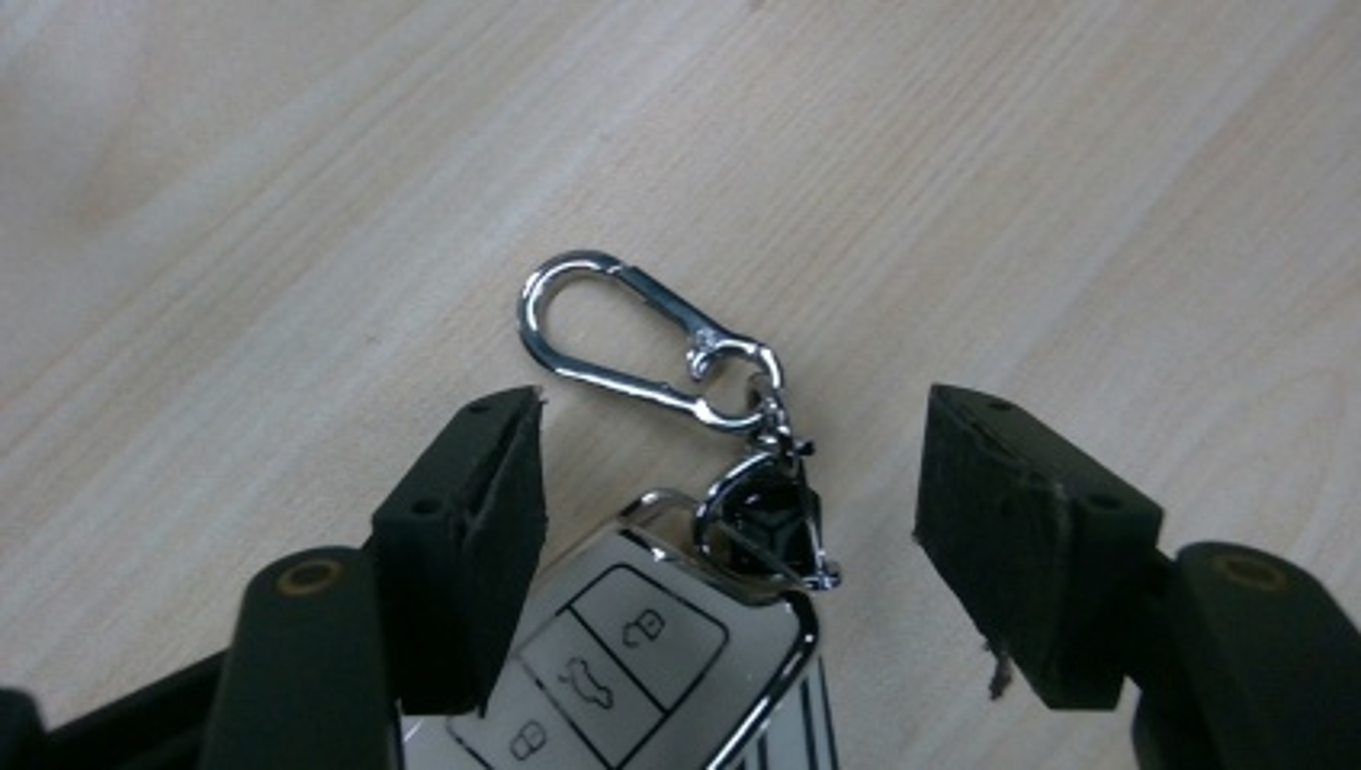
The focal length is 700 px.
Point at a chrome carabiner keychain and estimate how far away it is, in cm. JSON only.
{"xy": [759, 511], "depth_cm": 10.6}
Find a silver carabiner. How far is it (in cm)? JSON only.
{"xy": [717, 344], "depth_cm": 11.8}
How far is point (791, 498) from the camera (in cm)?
10.7
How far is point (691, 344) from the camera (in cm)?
12.0
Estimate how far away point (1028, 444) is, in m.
0.077
